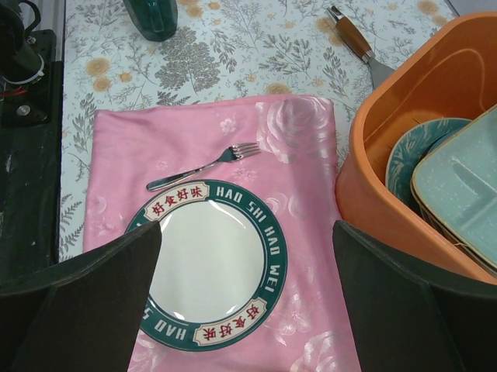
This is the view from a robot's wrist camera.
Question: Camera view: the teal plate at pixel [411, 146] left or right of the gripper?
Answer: Confirmed: right.

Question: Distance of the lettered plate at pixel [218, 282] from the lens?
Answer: Its depth is about 36.1 cm.

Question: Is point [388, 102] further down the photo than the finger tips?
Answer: No.

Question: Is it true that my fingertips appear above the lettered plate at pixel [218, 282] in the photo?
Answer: Yes.

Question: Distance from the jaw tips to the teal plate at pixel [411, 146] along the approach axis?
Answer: Close to 20.6 cm.

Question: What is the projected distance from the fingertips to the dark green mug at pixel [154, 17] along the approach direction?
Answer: About 41.7 cm.

